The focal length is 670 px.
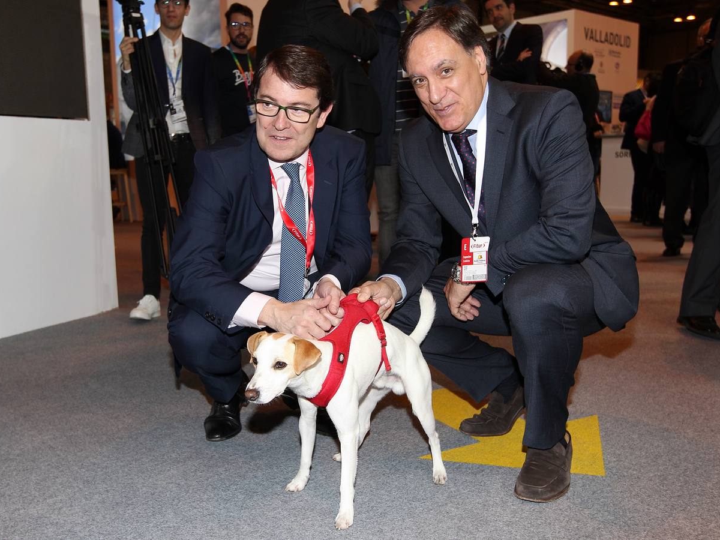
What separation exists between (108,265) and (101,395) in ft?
5.84

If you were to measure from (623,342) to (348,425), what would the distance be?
7.46 ft

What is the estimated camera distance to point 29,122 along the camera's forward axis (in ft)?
12.6

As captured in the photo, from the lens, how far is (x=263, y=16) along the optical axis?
3.44 metres

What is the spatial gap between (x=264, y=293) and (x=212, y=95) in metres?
2.35

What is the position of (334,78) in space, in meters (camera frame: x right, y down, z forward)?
(-0.13, -0.97, 3.37)

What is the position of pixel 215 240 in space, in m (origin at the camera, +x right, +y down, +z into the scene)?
(-0.47, -0.09, 2.15)

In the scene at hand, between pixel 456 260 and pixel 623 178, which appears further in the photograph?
pixel 623 178

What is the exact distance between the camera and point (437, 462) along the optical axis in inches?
78.1

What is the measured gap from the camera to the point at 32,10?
3.78 m

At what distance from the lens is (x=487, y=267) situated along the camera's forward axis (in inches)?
80.8

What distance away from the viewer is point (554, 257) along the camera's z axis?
193 centimetres

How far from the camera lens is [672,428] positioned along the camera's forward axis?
233 centimetres

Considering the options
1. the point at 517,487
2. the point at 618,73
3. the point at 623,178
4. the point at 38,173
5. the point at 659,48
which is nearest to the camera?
the point at 517,487

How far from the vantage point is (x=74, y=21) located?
160 inches

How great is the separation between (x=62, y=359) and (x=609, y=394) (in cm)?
258

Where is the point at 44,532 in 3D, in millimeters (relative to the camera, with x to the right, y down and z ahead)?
(-814, 676, 1719)

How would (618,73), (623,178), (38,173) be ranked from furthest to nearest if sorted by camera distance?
(618,73), (623,178), (38,173)

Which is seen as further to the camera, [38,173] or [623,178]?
[623,178]

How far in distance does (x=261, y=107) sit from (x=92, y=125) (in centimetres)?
267

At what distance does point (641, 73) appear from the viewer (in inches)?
950

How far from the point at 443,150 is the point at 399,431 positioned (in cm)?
100

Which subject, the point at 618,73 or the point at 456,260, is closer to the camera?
the point at 456,260
